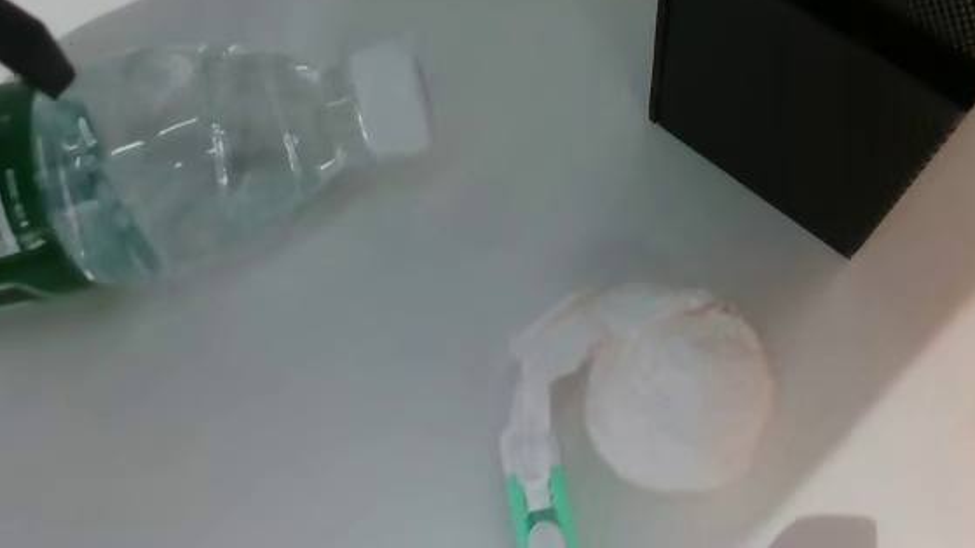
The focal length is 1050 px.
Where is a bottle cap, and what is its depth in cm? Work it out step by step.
Position in the image: (386, 77)
Endpoints: (378, 45), (404, 156)
Size in pixels = √((404 − 378)² + (156 − 45)²) = 114 px
Actual size ≈ 3.1 cm
Depth = focal length × actual size ÷ size in pixels = 1050 × 3.1 ÷ 114 = 28.6 cm
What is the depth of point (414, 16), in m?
0.34
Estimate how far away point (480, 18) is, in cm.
33.6
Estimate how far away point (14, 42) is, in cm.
25.3
